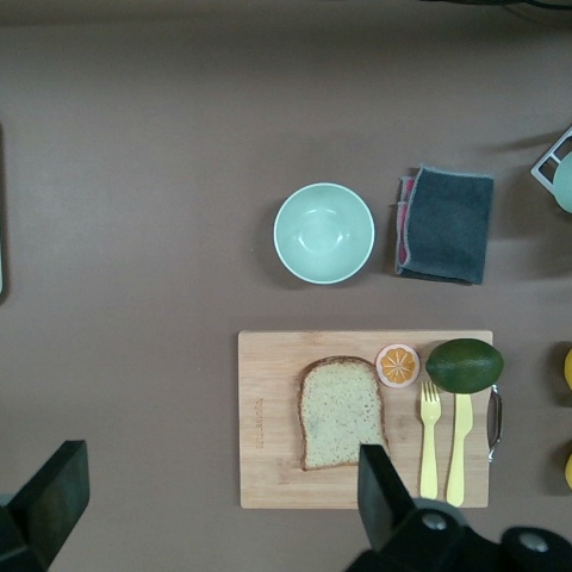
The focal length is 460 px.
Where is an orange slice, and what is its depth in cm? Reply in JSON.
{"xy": [396, 362], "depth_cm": 59.2}
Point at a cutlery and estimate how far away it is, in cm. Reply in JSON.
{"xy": [428, 399], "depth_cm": 58.7}
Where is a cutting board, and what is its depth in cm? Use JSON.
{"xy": [274, 358], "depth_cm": 60.0}
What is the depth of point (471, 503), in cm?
60.3
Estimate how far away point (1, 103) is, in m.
0.603
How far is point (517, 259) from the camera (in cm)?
59.6
